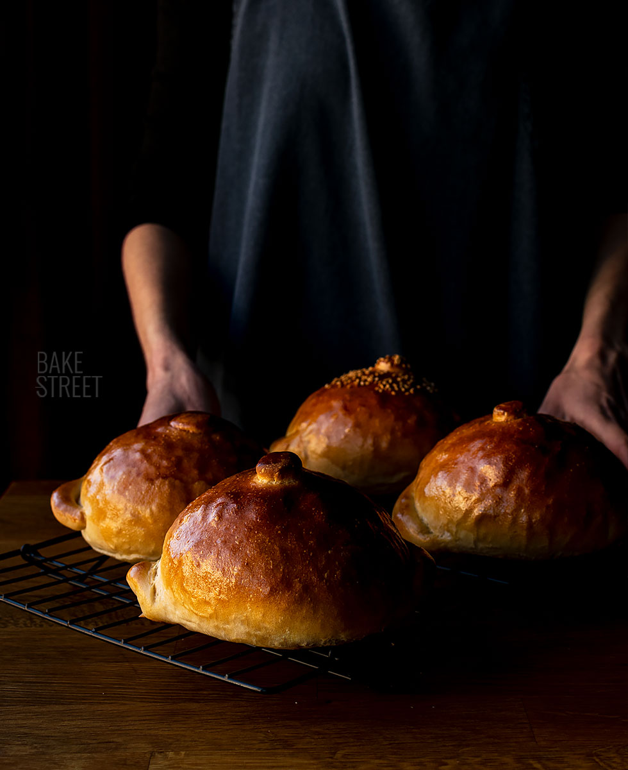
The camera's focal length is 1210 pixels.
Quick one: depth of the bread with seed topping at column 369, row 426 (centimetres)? 91.3 cm, roughly.
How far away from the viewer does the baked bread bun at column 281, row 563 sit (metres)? Its depth is about 0.680 m.
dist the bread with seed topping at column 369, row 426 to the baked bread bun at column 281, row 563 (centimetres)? Roughly 25.0 cm in a straight line.
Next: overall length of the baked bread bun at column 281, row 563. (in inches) It's 6.7 in long.
